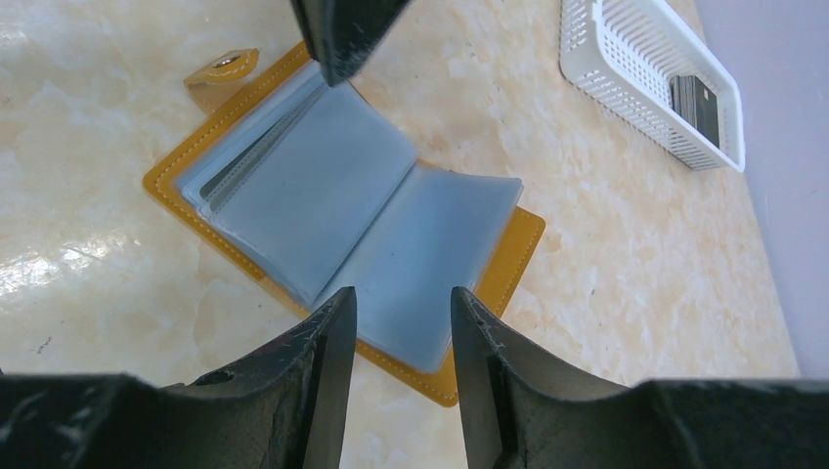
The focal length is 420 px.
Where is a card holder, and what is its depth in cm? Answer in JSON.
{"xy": [214, 191], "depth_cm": 16.5}
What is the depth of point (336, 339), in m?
0.102
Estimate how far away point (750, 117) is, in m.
0.532
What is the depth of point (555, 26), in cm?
33.4
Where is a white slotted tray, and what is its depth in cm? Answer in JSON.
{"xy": [632, 46], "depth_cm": 39.9}
